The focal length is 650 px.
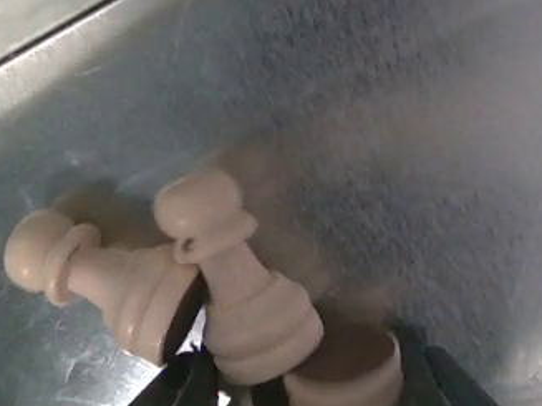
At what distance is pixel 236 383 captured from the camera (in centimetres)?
8.9

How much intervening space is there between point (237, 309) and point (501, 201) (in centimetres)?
3.9

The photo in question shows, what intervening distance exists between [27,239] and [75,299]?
1.3 centimetres

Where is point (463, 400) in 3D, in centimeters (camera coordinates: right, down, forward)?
(2.2, 2.2, 7.4)

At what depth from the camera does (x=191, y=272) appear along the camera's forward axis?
0.293ft

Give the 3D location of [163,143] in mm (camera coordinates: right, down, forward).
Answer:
(-16, -9, 95)

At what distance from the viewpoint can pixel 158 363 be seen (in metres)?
0.09

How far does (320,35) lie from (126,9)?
0.03m

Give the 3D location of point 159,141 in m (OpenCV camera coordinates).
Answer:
(-0.016, -0.009, 0.095)

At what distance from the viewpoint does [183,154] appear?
95 mm

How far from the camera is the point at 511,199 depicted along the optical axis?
89 mm

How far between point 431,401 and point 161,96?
2.15 inches

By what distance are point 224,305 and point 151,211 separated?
0.02 m

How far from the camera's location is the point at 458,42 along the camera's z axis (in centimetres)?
8.5

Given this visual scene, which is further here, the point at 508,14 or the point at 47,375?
the point at 47,375

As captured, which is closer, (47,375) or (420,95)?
(420,95)

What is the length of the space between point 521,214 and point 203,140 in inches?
1.82

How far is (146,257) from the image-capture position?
0.301 ft

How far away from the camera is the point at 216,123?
0.306 ft

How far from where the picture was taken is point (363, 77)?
8.8cm
